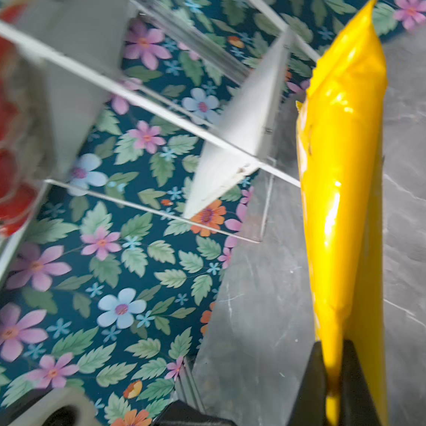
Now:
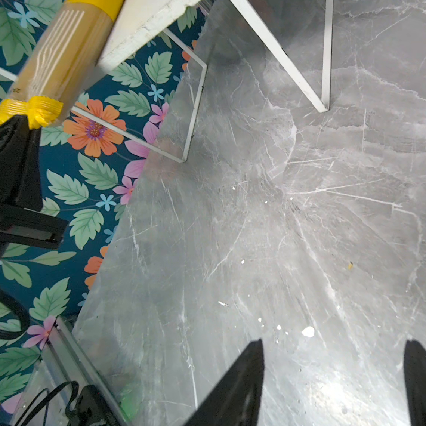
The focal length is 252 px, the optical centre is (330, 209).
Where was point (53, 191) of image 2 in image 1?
[182, 264]
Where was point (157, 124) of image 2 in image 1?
[245, 204]
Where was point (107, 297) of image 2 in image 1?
[212, 348]
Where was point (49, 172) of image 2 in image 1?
[180, 251]
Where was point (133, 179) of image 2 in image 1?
[230, 249]
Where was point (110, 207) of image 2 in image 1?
[215, 272]
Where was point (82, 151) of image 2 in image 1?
[198, 234]
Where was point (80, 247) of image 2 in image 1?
[198, 303]
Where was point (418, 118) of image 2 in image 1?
out of view
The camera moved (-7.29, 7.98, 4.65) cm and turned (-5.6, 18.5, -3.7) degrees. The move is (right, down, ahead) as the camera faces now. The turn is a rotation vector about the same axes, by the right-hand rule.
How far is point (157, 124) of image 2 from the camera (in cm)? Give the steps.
Same point in image 1: (245, 204)
Lens distortion: small, but non-square pixels can throw off triangulation
Estimated depth ~ 59.2 cm
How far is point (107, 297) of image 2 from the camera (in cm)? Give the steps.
Same point in image 1: (212, 348)
Lens distortion: small, but non-square pixels can throw off triangulation
Estimated depth ~ 43.1 cm
